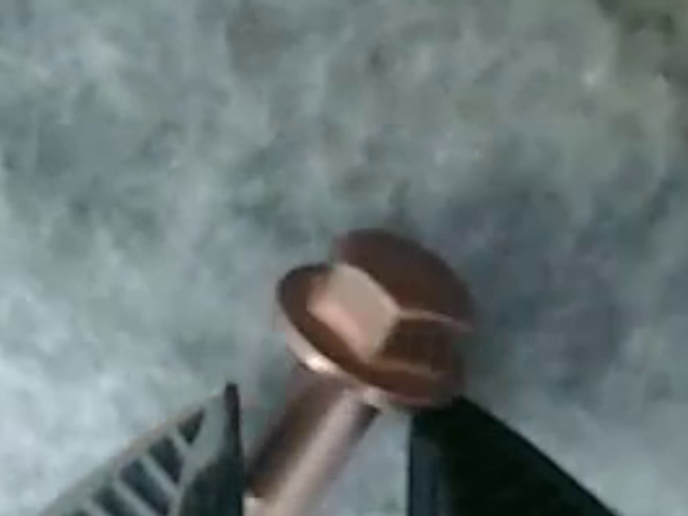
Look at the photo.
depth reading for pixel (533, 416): 156 mm
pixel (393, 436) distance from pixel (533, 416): 19 mm
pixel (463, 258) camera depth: 150 mm
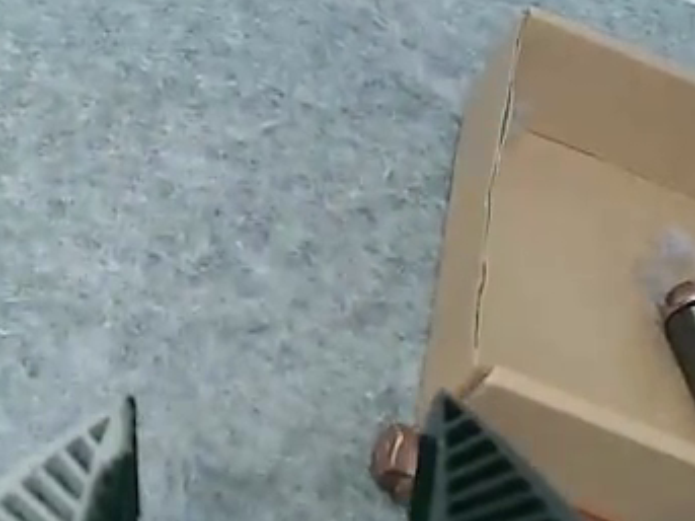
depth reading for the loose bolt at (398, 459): 216 mm
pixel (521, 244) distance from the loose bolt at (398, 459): 107 mm
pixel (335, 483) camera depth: 218 mm
